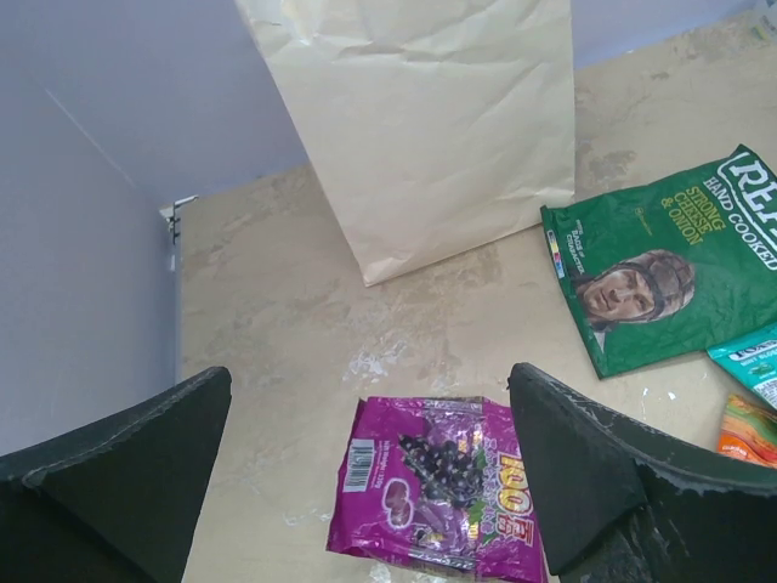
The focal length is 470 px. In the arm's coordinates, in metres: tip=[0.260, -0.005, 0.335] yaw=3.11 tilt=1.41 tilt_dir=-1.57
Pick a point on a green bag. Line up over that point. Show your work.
Green bag: at (664, 264)
Going straight down, the gripper lands at: (450, 510)
Gap right in the picture ≈ 0.230 m
Gap up in the picture ≈ 0.225 m
Picture right, in the arm's axes = (cos(yaw), sin(yaw)) = (cos(3.11), sin(3.11)) = (-1.000, 0.032)
Picture up, in the arm's axes = (-sin(yaw), cos(yaw)) = (-0.032, -1.000)
Move = gap right * picture right + gap up * picture up = 0.230 * (-1.000, 0.032) + 0.225 * (-0.032, -1.000) = (-0.237, -0.218) m
Goal = tip + move = (0.260, -0.005) + (-0.237, -0.218) = (0.023, -0.223) m
Length of the move = sqrt((-0.237)^2 + (-0.218)^2) = 0.322 m
Already lined up (within 0.02 m)? 0.322 >= 0.02, so no
